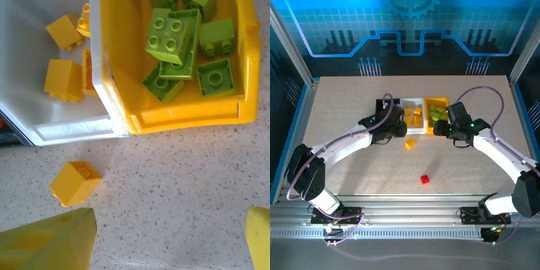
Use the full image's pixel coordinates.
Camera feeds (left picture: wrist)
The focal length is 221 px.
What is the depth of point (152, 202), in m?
0.241
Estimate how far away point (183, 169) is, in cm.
23.5
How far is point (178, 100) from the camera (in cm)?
23.3
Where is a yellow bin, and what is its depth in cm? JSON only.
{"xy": [183, 115], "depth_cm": 20.1}
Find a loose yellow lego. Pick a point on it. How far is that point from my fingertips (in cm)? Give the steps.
Where the fingertips would meet: at (170, 219), depth ≈ 9.3 cm
Loose yellow lego: at (75, 182), depth ≈ 23.4 cm
Ahead = object depth − fingertip depth = 23.4 − 9.3 = 14.1 cm
Right of the fingertips ≈ -9.9 cm
Down from the fingertips ≈ 1.4 cm
Distance = √(ahead² + right² + down²) = √(14.1² + (-9.9)² + 1.4²) = 17.3 cm
